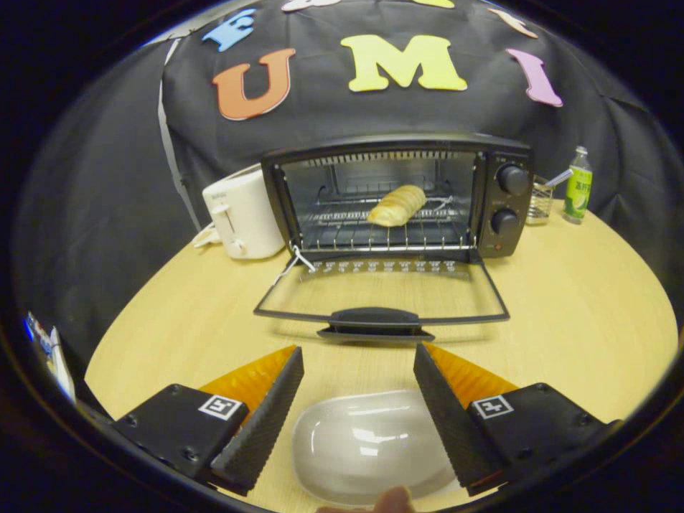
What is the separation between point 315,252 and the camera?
31.6 centimetres

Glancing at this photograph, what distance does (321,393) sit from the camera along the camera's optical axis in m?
0.175

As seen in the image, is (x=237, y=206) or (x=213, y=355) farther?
(x=237, y=206)

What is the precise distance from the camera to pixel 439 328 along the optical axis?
0.215 metres

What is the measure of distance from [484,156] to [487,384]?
25.4cm

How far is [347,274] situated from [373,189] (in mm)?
254

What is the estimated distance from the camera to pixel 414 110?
0.503 meters

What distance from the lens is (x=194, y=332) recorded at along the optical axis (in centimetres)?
26.1

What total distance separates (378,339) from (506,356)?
133 mm

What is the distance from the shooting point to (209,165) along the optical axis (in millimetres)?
671

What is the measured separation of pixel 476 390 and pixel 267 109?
818mm

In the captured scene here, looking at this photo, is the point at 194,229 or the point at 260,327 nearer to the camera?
the point at 260,327

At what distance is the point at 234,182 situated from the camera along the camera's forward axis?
31.0 cm

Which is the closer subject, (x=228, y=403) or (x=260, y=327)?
(x=228, y=403)

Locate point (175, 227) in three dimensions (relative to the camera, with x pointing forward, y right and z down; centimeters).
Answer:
(69.2, -63.1, -12.5)

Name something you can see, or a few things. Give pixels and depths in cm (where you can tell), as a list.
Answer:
- toaster oven (397, 195): 28.5 cm
- door handle (375, 317): 19.2 cm
- table (577, 313)

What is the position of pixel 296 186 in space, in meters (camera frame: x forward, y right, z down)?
(0.312, -0.067, -0.113)

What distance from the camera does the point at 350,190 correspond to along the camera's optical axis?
48.7 cm
